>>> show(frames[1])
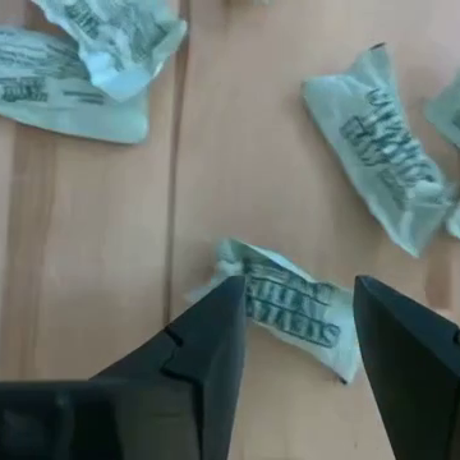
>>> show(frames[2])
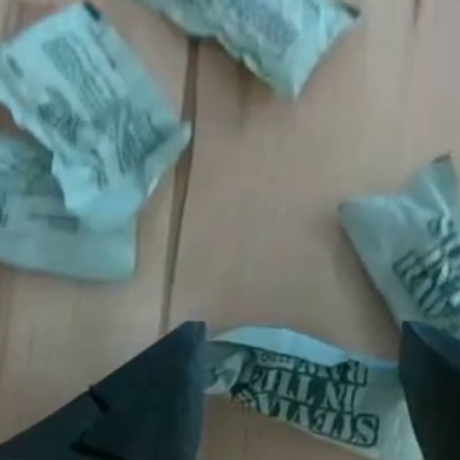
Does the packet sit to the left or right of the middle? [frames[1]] right
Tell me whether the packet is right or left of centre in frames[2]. left
